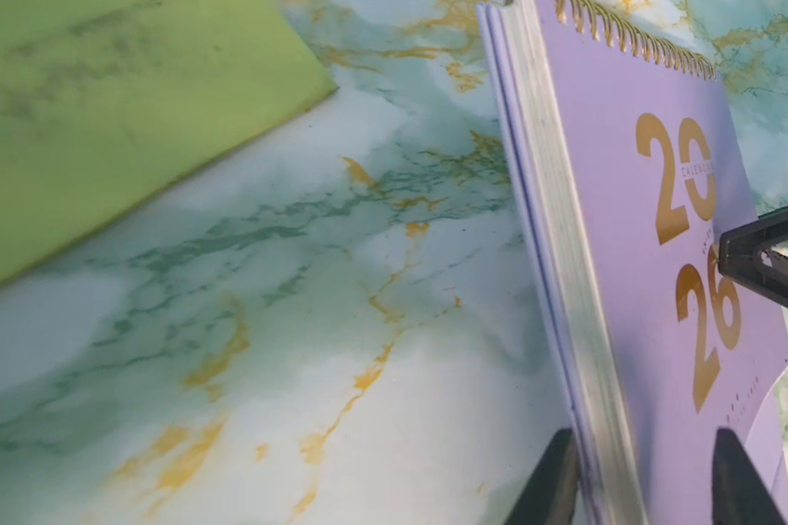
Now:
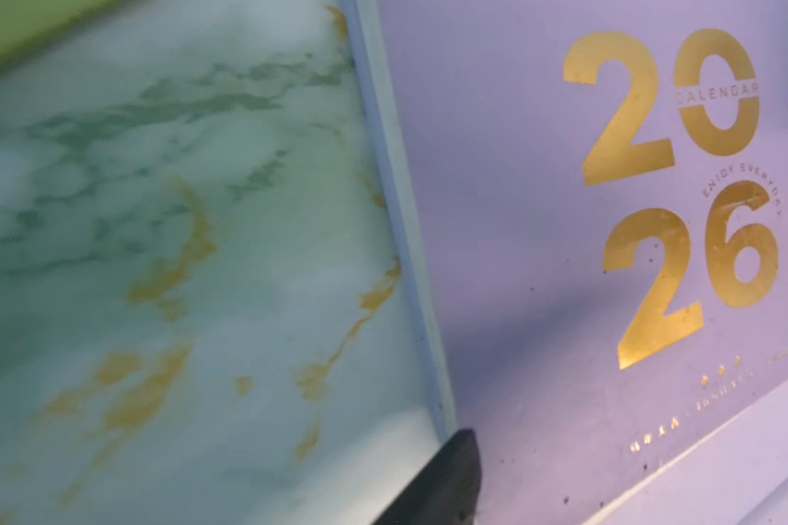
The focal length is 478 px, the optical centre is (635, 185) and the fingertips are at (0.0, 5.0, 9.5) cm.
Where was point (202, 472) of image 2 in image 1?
[222, 524]
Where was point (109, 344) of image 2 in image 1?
[167, 420]
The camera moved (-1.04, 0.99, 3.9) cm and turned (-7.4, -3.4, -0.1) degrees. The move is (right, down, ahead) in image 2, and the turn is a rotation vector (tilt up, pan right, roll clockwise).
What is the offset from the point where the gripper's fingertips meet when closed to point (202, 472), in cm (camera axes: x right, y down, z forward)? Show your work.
Match in image 1: (222, 524)
Lens distortion: small
Corrected for the turn = (222, 524) rotated by (7.4, 3.4, 0.1) degrees = (297, 426)
Parallax in x = 297 - 202 = 95 px
Pixels from centre = 297 - 635 = -338 px
Depth = (focal length * move right - pixels from centre * move ahead) / parallax = (478 * (-1.04) - (-338) * 3.9) / 95 = (-497.12 - (-1318.2)) / 95 = 821.08 / 95 = 8.6 cm
Right of the camera ≈ -7.8 cm
Down from the camera ≈ 4.9 cm
Offset = (right, down, depth) - fingertips = (-7.8, 4.9, 8.6) - (0.0, 5.0, 9.5) = (-7.8, -0.1, -0.9) cm
Between the fingers? no
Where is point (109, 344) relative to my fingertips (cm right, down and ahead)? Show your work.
Match in image 1: (167, 420)
Lens distortion: small
Corrected for the turn = (167, 420) rotated by (7.4, 3.4, 0.1) degrees = (240, 337)
Parallax in x = 240 - 109 = 131 px
Pixels from centre = 240 - 635 = -395 px
Depth = (focal length * move right - pixels from centre * move ahead) / parallax = (478 * (-1.04) - (-395) * 3.9) / 131 = (-497.12 - (-1540.5)) / 131 = 1043.38 / 131 = 8.0 cm
Right of the camera ≈ -8.9 cm
Down from the camera ≈ 2.5 cm
Offset = (right, down, depth) - fingertips = (-8.9, 2.5, 8.0) - (0.0, 5.0, 9.5) = (-8.9, -2.5, -1.5) cm
Between the fingers? no
